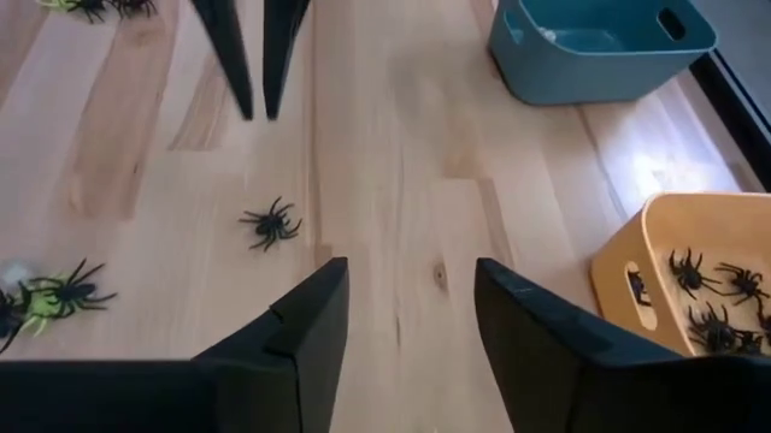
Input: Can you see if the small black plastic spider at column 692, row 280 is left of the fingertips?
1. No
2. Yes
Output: 1
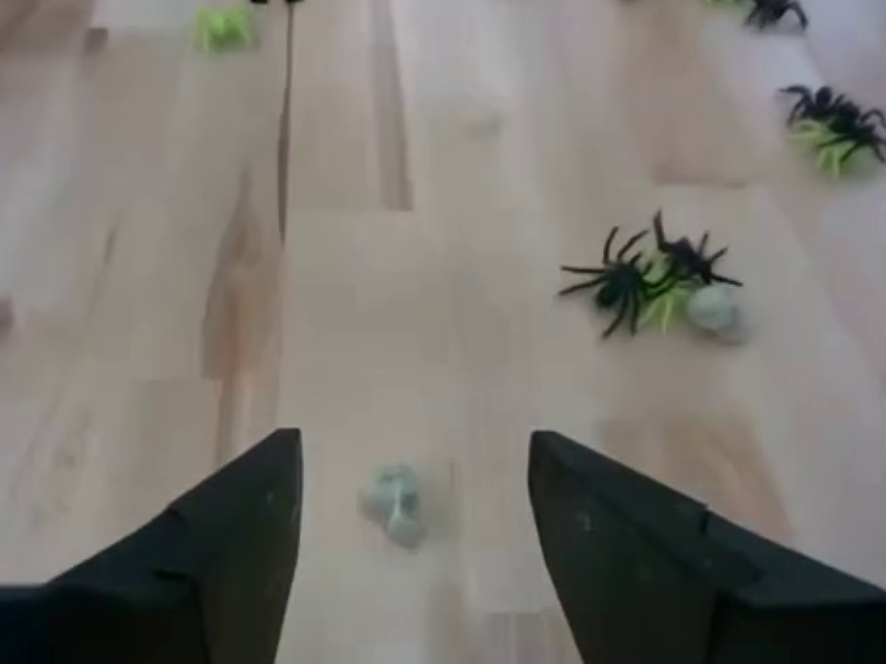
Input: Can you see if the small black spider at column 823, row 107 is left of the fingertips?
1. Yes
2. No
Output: 2
